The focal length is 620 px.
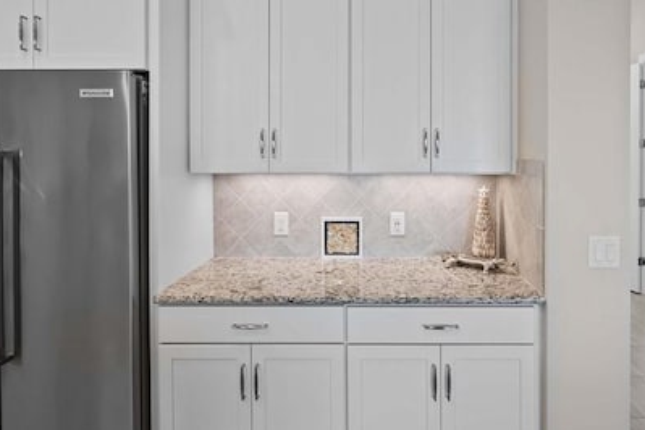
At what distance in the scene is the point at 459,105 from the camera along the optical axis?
2.79 m

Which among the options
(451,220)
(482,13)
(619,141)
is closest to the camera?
(619,141)

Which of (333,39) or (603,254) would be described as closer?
(603,254)

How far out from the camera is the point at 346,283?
2.69 meters

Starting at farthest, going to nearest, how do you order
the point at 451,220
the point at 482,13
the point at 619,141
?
1. the point at 451,220
2. the point at 482,13
3. the point at 619,141

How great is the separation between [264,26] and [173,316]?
52.5 inches

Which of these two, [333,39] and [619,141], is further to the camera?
[333,39]

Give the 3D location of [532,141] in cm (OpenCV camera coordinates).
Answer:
(89, -31, 254)

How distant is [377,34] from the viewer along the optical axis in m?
2.79

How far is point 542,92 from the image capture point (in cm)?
238

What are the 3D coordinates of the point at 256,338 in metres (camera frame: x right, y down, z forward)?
(-0.26, 0.49, 2.54)

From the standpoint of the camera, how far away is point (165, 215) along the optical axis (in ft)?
8.58

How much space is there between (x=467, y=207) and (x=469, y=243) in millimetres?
186

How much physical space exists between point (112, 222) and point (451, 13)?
5.60 ft

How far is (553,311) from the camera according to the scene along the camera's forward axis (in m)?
2.37

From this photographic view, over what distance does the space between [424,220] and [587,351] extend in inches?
43.8

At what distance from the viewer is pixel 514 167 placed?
2.79m

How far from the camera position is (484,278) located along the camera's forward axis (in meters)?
2.72

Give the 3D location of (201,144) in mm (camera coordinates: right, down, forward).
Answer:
(-552, -326, 2878)

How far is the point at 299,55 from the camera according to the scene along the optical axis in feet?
9.27

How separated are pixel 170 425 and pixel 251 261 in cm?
93

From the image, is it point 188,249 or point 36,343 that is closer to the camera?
point 36,343

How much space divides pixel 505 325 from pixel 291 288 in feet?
2.89
